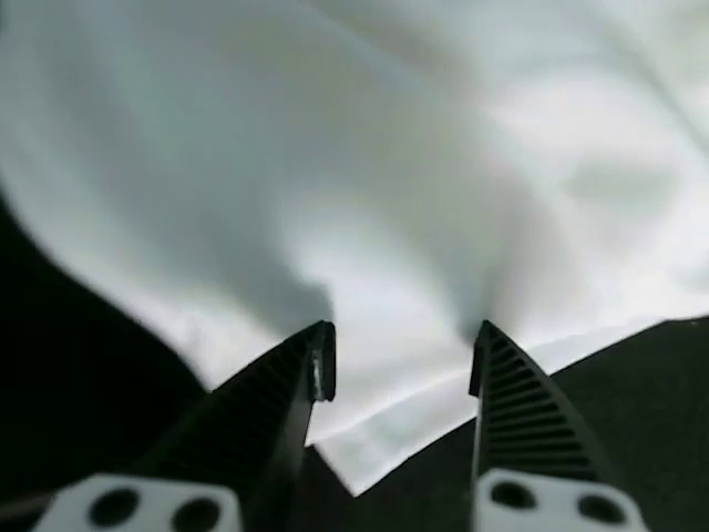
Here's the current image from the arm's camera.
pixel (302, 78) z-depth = 118 mm
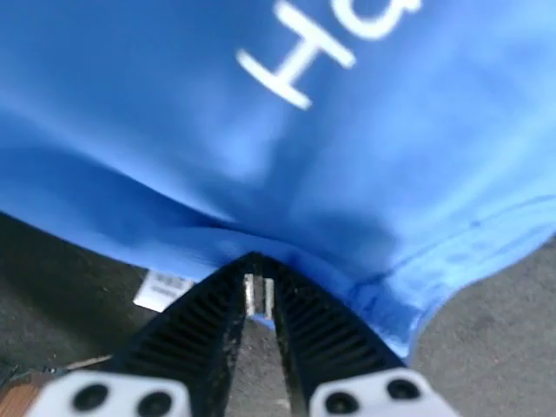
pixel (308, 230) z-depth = 134 mm
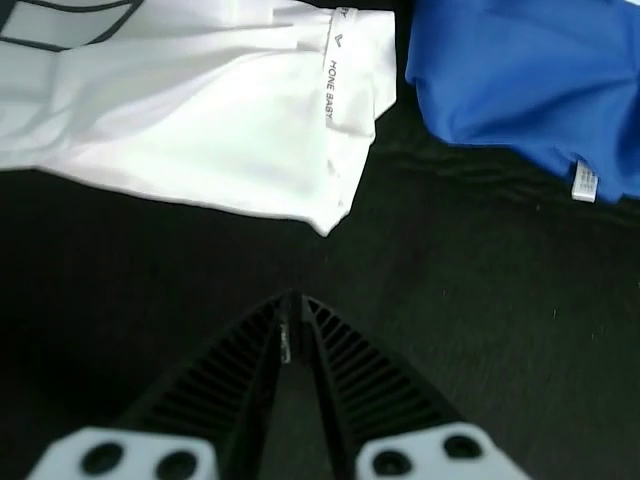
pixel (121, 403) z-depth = 270 mm
